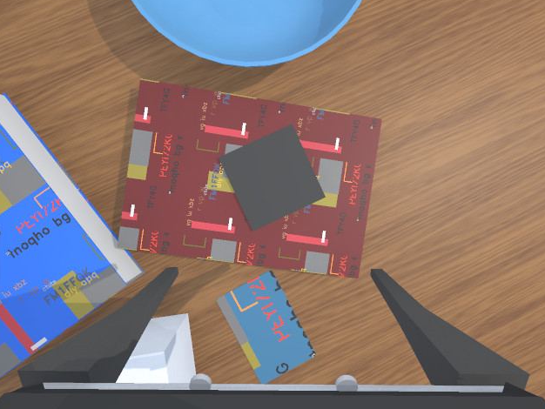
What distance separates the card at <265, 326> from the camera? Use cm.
22.2 centimeters.
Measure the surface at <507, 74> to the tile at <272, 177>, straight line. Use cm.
23.4 centimeters.
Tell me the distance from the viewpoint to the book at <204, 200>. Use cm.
20.2 centimeters.
